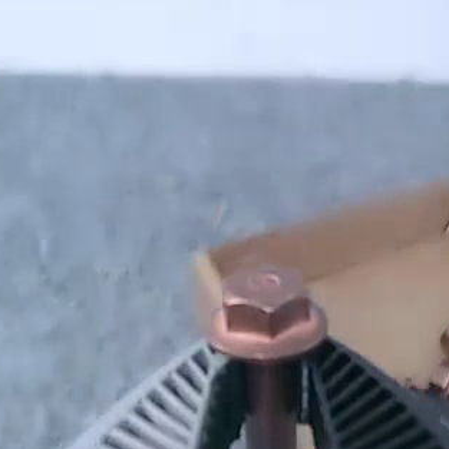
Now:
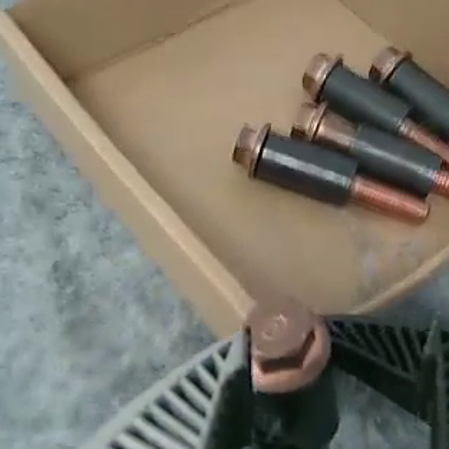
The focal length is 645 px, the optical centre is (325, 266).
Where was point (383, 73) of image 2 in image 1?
out of view
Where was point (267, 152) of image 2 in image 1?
hidden
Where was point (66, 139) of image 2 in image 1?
hidden
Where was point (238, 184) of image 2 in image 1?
hidden
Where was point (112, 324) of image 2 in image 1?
out of view
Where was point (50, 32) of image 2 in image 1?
[233, 268]
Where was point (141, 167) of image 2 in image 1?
hidden
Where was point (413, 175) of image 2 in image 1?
out of view
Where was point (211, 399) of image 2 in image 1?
on the gripper
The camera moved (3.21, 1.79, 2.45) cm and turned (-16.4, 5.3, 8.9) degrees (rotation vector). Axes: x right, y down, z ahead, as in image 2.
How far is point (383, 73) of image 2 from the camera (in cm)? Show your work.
Same point in image 1: out of view, so can't triangulate
Depth by eye ~ 27.0 cm
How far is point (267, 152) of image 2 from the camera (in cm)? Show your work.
Same point in image 1: hidden, so can't triangulate
Depth by eye ~ 23.7 cm
